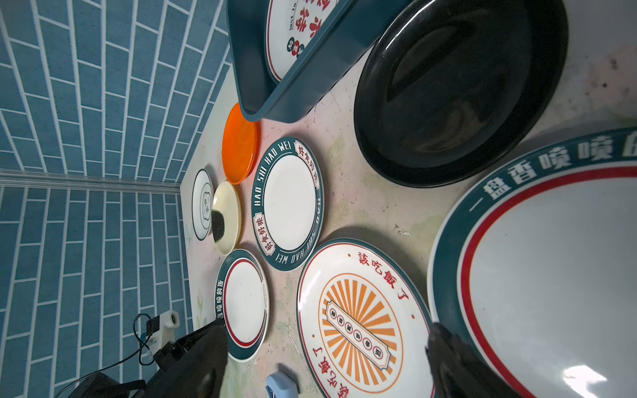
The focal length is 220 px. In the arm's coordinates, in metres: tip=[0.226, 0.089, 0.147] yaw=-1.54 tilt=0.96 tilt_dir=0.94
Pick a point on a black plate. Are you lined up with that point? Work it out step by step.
Black plate: pixel (459, 80)
Spot straight below the gripper: (436, 283)
Gap right in the picture ≈ 0.019 m
Gap up in the picture ≈ 0.147 m
Picture right, in the arm's axes = (cos(yaw), sin(yaw)) = (cos(-1.54), sin(-1.54)) = (0.031, -1.000)
Picture up, in the arm's axes = (-sin(yaw), cos(yaw)) = (1.000, 0.031)
Move = gap right × picture right + gap up × picture up = 0.019 × (0.031, -1.000) + 0.147 × (1.000, 0.031) = (0.148, -0.014) m
Target = tip + move = (0.226, 0.089) + (0.148, -0.014) = (0.374, 0.075) m
Distance to move = √(0.148² + (-0.014)²) = 0.149 m
Lined up (within 0.02 m)? 0.149 ≥ 0.02, so no
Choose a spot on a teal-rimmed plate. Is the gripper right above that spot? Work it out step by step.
Teal-rimmed plate: pixel (288, 202)
Spot straight below the gripper: (436, 283)
Gap right in the picture ≈ -0.214 m
Gap up in the picture ≈ 0.073 m
Picture right, in the arm's axes = (cos(yaw), sin(yaw)) = (cos(-1.54), sin(-1.54)) = (0.031, -1.000)
Picture up, in the arm's axes = (-sin(yaw), cos(yaw)) = (1.000, 0.031)
Move = gap right × picture right + gap up × picture up = -0.214 × (0.031, -1.000) + 0.073 × (1.000, 0.031) = (0.066, 0.216) m
Target = tip + move = (0.226, 0.089) + (0.066, 0.216) = (0.292, 0.305) m
Distance to move = √(0.066² + 0.216²) = 0.226 m
Lined up (within 0.02 m)? 0.226 ≥ 0.02, so no
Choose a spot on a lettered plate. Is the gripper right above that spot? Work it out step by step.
Lettered plate: pixel (363, 319)
Spot straight below the gripper: (436, 283)
Gap right in the picture ≈ -0.080 m
Gap up in the picture ≈ -0.052 m
Picture right, in the arm's axes = (cos(yaw), sin(yaw)) = (cos(-1.54), sin(-1.54)) = (0.031, -1.000)
Picture up, in the arm's axes = (-sin(yaw), cos(yaw)) = (1.000, 0.031)
Move = gap right × picture right + gap up × picture up = -0.080 × (0.031, -1.000) + (-0.052) × (1.000, 0.031) = (-0.054, 0.078) m
Target = tip + move = (0.226, 0.089) + (-0.054, 0.078) = (0.172, 0.167) m
Distance to move = √((-0.054)² + 0.078²) = 0.095 m
Lined up (within 0.02 m)? 0.095 ≥ 0.02, so no
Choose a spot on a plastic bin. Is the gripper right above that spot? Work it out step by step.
Plastic bin: pixel (359, 20)
Spot straight below the gripper: (436, 283)
Gap right in the picture ≈ -0.045 m
Gap up in the picture ≈ 0.213 m
Picture right, in the arm's axes = (cos(yaw), sin(yaw)) = (cos(-1.54), sin(-1.54)) = (0.031, -1.000)
Picture up, in the arm's axes = (-sin(yaw), cos(yaw)) = (1.000, 0.031)
Move = gap right × picture right + gap up × picture up = -0.045 × (0.031, -1.000) + 0.213 × (1.000, 0.031) = (0.212, 0.052) m
Target = tip + move = (0.226, 0.089) + (0.212, 0.052) = (0.438, 0.141) m
Distance to move = √(0.212² + 0.052²) = 0.218 m
Lined up (within 0.02 m)? 0.218 ≥ 0.02, so no
